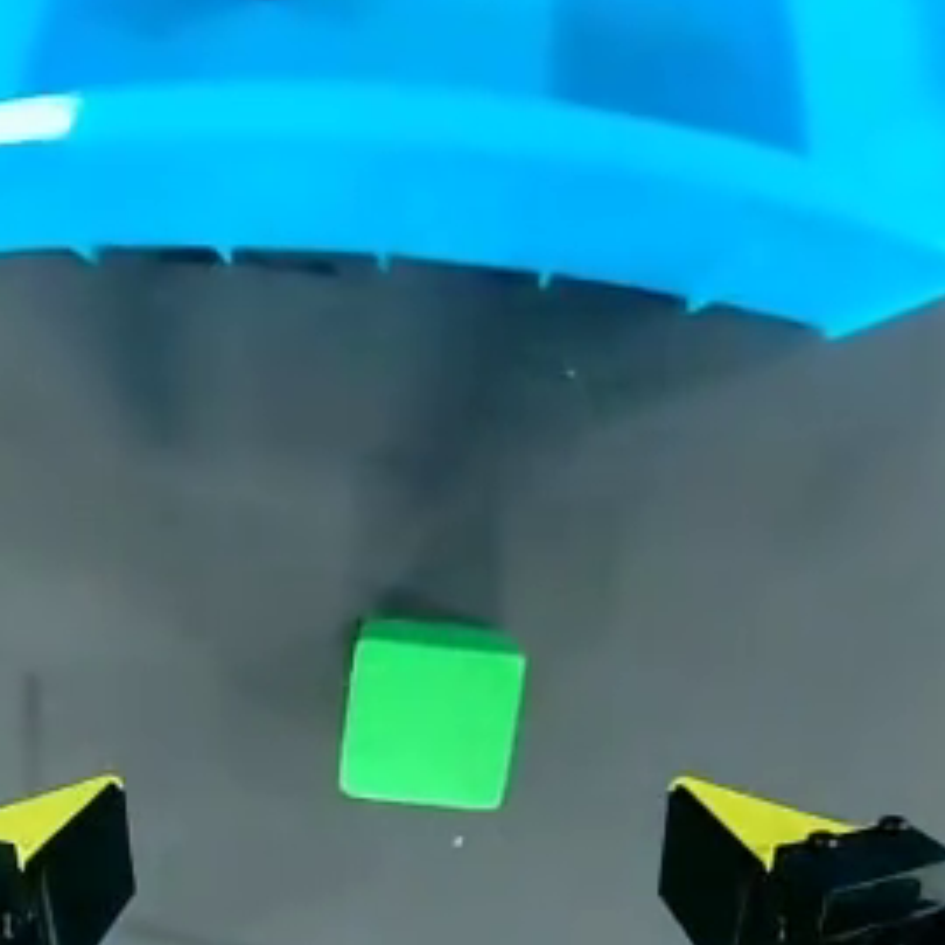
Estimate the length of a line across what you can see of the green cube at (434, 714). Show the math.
Real span: about 3.0 cm
Endpoints: (348, 705), (518, 723)
Span in pixels = sqrt((518 - 348)^2 + (723 - 705)^2) = 171 px
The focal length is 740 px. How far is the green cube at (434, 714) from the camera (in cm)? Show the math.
Depth = focal length * real span / span in pixels = 740 * 3.0 / 171 = 13.0 cm
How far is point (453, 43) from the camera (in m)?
0.149
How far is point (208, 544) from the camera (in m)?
0.154
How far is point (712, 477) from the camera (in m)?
0.153
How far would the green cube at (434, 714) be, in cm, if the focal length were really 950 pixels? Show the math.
Depth = focal length * real span / span in pixels = 950 * 3.0 / 171 = 16.7 cm
